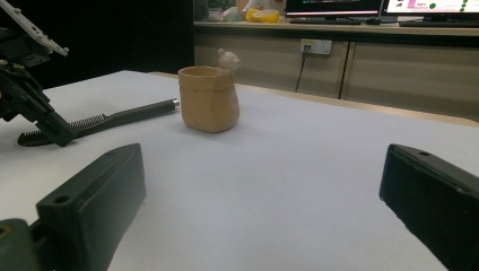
Suppose someone mistakenly exchanged the positions of the comb and the cup. Would the cup end up on the right or left of the comb from this camera's view?
=> Left.
Of the cup or the comb, which would a left-moving sweep hit last?
=> The comb.
